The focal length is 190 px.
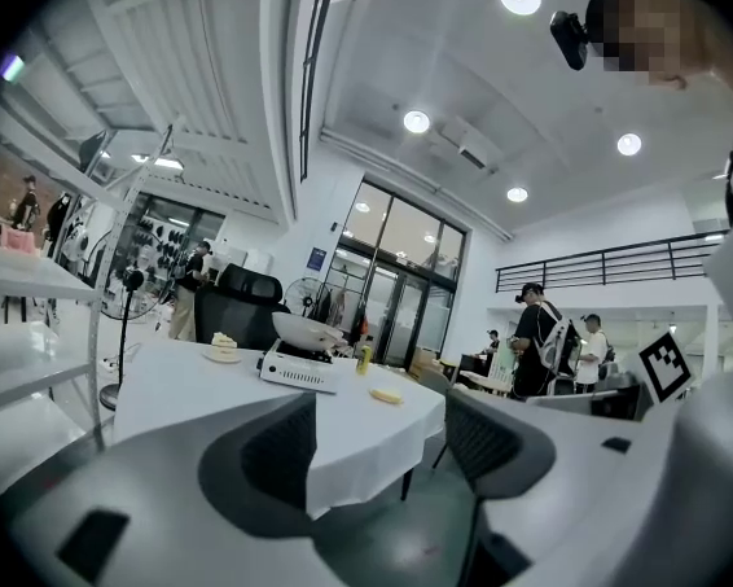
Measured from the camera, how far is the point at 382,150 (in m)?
4.343

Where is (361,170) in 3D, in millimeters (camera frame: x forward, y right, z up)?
(4467, -151, 3085)

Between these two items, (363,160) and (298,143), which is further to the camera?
(363,160)

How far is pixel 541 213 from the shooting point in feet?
13.756

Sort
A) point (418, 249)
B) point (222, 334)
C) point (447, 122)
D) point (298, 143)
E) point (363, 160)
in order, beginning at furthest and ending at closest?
point (418, 249) → point (363, 160) → point (447, 122) → point (298, 143) → point (222, 334)

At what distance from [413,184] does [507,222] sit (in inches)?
131.19

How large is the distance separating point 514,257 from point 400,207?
3716mm

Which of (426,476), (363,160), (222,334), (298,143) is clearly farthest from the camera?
(363,160)

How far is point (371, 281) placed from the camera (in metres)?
4.638

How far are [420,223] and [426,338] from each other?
319.4 centimetres

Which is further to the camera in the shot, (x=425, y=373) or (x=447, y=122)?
(x=447, y=122)

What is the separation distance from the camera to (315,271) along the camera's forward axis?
12.966 ft

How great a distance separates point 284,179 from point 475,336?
18.639 ft

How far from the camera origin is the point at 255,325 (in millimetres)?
948

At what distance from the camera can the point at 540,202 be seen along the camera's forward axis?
3.997 meters

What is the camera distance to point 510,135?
3012 millimetres

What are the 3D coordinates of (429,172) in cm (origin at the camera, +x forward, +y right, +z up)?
(456.9, 161.5, 321.5)

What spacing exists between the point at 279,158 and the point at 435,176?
421.1cm

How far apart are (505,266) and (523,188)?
2373 millimetres

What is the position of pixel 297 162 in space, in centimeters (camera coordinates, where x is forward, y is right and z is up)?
(236.2, -97.3, 179.4)

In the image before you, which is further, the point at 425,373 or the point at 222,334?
the point at 425,373

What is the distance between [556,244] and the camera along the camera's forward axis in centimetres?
369.2

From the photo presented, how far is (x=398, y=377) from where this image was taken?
3.471 ft
